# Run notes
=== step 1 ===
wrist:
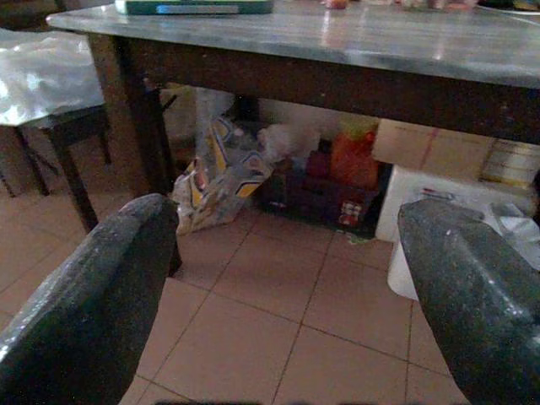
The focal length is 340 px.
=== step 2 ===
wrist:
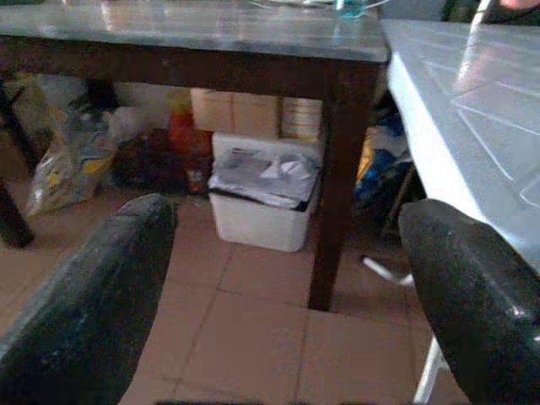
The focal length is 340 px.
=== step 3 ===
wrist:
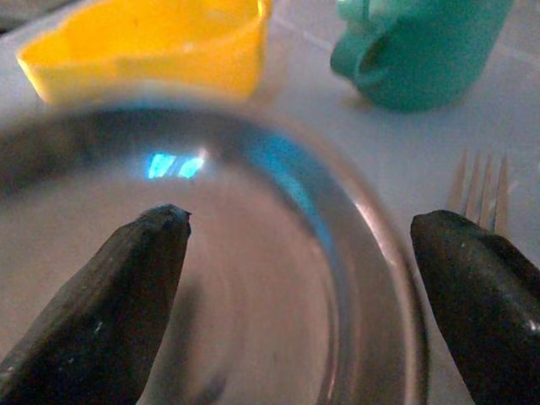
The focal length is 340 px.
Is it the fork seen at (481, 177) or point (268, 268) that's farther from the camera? The fork seen at (481, 177)
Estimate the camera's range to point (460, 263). ~7.3 cm
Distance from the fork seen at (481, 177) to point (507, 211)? ~2.1 cm
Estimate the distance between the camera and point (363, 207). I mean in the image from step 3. ~11.6 cm
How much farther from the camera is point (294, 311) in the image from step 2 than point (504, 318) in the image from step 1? 89.2 cm
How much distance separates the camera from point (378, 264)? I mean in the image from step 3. ~10.2 cm
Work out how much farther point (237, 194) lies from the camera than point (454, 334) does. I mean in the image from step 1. ~101.0 cm
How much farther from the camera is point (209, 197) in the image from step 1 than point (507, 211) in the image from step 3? 97.3 cm
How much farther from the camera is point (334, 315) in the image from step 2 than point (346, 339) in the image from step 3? 84.4 cm
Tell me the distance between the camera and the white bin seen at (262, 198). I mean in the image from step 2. ~97.4 cm
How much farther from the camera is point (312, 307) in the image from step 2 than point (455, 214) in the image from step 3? 86.5 cm
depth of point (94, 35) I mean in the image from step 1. ~60.6 cm
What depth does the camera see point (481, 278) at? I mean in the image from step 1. ~6.3 cm
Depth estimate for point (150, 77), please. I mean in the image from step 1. ~63.3 cm
